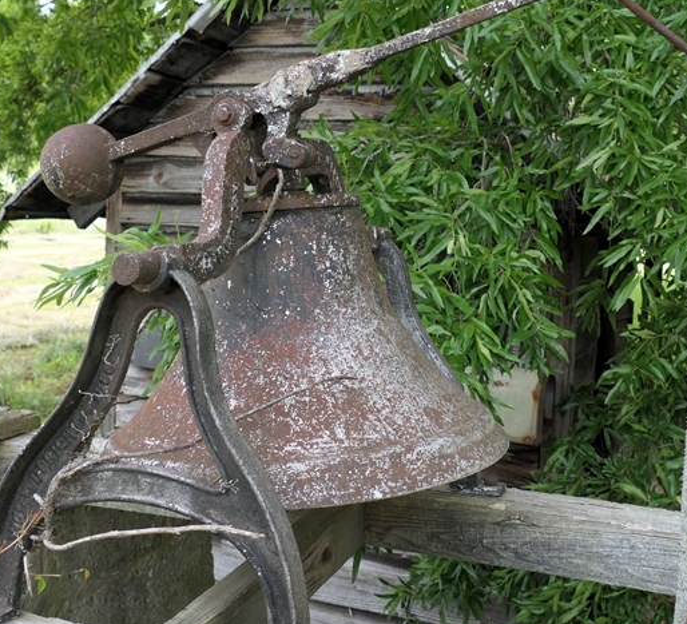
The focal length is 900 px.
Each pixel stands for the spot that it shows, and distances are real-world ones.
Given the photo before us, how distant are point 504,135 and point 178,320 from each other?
181cm

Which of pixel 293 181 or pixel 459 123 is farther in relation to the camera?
pixel 459 123

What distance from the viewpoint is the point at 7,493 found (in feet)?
4.27

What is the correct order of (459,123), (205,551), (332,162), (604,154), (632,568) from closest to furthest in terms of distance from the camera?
(332,162), (632,568), (604,154), (459,123), (205,551)

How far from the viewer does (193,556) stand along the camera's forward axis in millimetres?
3253

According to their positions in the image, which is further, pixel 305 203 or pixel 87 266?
pixel 87 266

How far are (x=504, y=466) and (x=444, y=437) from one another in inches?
109

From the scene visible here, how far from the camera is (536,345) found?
97.4 inches

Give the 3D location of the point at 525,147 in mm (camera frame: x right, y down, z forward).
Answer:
(530, -477, 2636)

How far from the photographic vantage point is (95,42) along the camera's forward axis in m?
6.11

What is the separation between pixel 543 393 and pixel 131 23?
402cm

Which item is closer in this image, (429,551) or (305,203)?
(305,203)

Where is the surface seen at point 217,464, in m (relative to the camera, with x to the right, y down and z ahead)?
(-0.16, 0.19, 1.12)

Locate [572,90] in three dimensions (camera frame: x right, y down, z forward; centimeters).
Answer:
(62, -60, 247)

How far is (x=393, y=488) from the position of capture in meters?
1.22

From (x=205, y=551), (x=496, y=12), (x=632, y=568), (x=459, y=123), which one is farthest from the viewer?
(x=205, y=551)

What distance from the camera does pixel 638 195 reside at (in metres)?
2.33

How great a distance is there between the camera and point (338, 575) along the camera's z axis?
14.3 feet

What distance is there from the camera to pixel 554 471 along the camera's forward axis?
3.52 meters

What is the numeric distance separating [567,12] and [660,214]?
57 centimetres

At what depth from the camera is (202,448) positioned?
1.23 meters

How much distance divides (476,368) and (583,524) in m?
0.58

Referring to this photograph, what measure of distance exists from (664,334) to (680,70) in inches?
30.4
